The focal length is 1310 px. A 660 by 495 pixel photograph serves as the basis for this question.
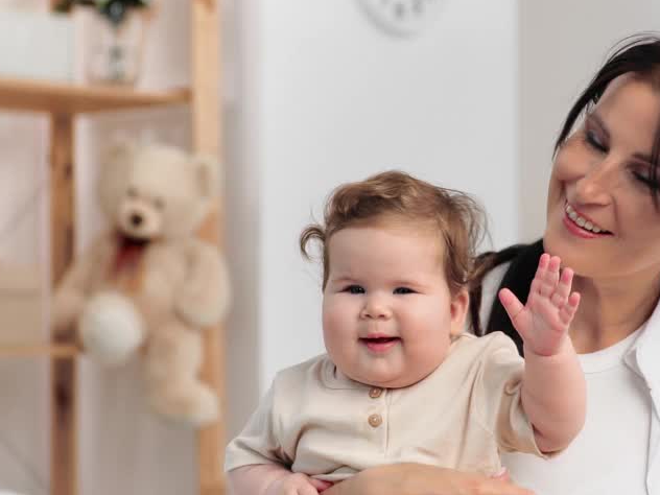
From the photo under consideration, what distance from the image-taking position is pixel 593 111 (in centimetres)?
118

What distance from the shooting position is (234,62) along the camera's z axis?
299 centimetres

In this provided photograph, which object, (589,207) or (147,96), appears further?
(147,96)

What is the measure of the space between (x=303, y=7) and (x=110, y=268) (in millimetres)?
743

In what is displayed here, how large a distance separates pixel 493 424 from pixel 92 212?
7.61ft

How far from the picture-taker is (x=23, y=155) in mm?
3241

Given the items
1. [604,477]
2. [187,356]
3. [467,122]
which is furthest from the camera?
[467,122]

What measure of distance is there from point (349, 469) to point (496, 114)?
8.28 ft

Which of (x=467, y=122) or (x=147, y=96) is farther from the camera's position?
(x=467, y=122)

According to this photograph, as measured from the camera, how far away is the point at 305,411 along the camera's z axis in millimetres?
1105

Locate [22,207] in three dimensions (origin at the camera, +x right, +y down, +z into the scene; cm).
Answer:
(-74, -10, 325)

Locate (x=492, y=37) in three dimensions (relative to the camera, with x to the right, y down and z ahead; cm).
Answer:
(44, -57, 351)

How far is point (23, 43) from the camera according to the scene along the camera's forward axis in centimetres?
283

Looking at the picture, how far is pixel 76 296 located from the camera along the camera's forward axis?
2.94 metres

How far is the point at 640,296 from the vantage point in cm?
126

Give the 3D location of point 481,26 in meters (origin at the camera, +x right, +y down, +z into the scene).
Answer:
(0.41, -0.59, 3.48)

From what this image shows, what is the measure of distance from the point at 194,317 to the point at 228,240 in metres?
0.27

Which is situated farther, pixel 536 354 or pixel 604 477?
pixel 604 477

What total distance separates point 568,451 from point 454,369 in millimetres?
167

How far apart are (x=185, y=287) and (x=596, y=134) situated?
5.87ft

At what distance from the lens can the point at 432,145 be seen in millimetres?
3344

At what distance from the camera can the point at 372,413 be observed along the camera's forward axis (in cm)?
108

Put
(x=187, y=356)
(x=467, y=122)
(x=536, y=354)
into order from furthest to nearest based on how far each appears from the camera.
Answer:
(x=467, y=122) > (x=187, y=356) > (x=536, y=354)
